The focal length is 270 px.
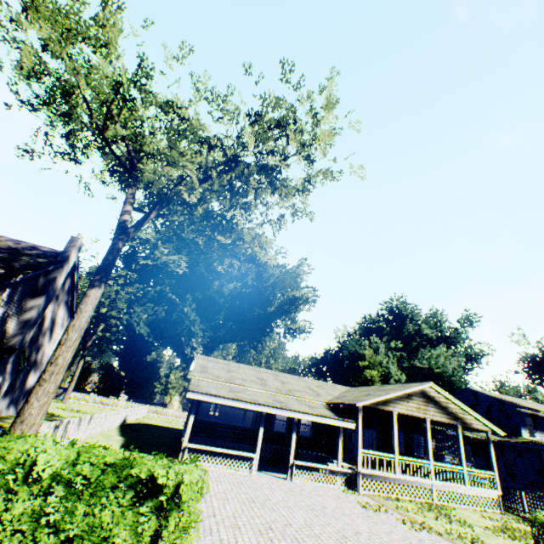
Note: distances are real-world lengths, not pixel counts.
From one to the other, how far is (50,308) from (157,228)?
2817 centimetres

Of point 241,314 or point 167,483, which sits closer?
point 167,483

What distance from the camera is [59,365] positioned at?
8820mm

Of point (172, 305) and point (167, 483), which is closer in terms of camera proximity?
point (167, 483)

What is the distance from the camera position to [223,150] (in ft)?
46.0

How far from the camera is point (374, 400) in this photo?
56.1 feet

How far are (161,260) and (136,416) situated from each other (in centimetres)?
2101

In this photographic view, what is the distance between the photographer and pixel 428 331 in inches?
1992

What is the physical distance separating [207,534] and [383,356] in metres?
47.5

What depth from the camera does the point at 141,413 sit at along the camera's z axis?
33.9 metres

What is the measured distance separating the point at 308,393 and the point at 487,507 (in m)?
13.0

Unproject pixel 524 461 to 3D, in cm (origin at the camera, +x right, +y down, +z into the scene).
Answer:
(2509, 1883, 2708)

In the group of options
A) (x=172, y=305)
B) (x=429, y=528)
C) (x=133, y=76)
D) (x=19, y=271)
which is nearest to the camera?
(x=429, y=528)

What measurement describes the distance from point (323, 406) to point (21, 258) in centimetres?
2263

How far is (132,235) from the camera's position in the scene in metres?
11.8

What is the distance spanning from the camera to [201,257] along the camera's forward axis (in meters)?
47.5

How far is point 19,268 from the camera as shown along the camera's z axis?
16.3 meters

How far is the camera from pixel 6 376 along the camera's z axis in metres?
16.5

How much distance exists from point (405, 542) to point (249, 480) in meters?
7.09

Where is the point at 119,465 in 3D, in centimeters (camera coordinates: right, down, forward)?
(-294, 373, 525)

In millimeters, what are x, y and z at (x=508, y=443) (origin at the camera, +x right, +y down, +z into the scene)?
(21608, 15634, 24828)

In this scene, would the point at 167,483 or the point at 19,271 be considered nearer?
the point at 167,483

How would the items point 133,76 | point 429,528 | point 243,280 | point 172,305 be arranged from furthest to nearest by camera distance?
1. point 243,280
2. point 172,305
3. point 133,76
4. point 429,528
